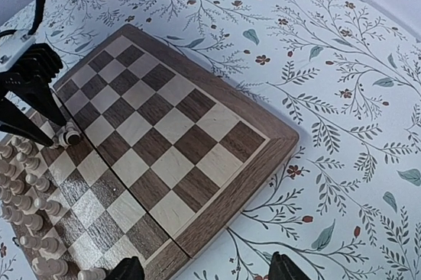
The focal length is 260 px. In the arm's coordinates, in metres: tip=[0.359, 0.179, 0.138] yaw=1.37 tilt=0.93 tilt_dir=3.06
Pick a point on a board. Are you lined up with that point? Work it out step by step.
Board: at (161, 123)
Spot straight below the gripper: (228, 263)
Gap right in the picture ≈ -0.057 m
Gap up in the picture ≈ 0.132 m
Picture right, in the arm's axes = (cos(yaw), sin(yaw)) = (cos(1.37), sin(1.37)) = (0.199, 0.980)
Picture up, in the arm's axes = (-sin(yaw), cos(yaw)) = (-0.980, 0.199)
Move = gap right × picture right + gap up × picture up = -0.057 × (0.199, 0.980) + 0.132 × (-0.980, 0.199) = (-0.141, -0.030) m
Goal = tip + move = (0.359, 0.179) + (-0.141, -0.030) = (0.218, 0.149) m
Length of the move = √((-0.141)² + (-0.030)²) = 0.144 m
Lined up (within 0.02 m)? 0.144 ≥ 0.02, so no
